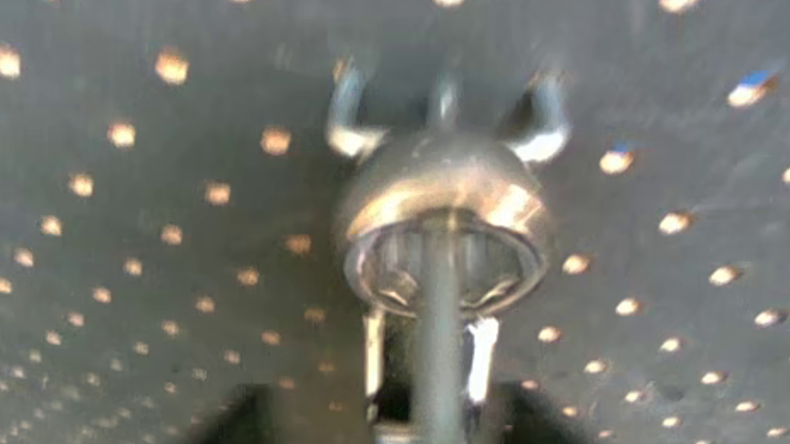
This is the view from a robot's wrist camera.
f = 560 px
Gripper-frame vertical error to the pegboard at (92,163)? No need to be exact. Up 4 centimetres.
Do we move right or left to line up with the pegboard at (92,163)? Left.
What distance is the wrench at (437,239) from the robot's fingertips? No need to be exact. Approximately 4 centimetres.
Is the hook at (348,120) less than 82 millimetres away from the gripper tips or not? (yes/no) Yes.
